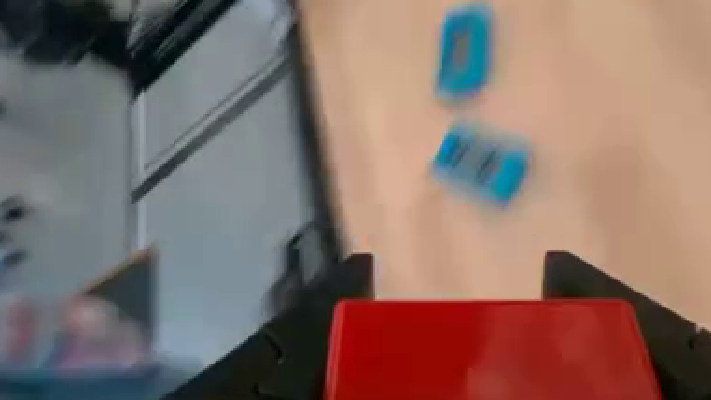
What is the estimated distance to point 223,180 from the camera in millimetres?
2090

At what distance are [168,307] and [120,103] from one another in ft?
4.22

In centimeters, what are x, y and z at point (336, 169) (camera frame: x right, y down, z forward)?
(-1.5, -2.7, 52.4)

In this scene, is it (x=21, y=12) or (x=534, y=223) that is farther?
(x=21, y=12)

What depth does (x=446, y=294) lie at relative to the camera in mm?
409

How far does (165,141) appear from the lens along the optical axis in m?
2.52

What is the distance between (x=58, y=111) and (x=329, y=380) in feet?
12.67

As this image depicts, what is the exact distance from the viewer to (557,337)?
0.209ft

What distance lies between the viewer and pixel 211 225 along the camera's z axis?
206.4cm

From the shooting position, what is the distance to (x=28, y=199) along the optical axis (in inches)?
134.24

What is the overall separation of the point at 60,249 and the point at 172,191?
0.96 metres

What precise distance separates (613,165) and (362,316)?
323 mm

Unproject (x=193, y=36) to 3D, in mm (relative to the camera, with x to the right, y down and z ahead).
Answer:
(-200, -203, 766)

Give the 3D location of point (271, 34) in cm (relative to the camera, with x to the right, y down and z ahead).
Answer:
(-8.9, -17.7, 65.3)

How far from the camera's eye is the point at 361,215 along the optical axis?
1.596ft

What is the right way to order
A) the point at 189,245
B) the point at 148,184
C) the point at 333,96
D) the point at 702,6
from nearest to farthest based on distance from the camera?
1. the point at 702,6
2. the point at 333,96
3. the point at 189,245
4. the point at 148,184

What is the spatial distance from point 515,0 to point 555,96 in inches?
3.65

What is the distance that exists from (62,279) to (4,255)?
653 millimetres

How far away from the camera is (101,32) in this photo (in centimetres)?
77.1

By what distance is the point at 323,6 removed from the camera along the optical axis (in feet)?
1.99

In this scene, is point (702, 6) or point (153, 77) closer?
point (702, 6)

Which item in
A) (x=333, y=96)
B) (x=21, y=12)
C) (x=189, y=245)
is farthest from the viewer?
(x=189, y=245)

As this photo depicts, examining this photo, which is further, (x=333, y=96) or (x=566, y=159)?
(x=333, y=96)
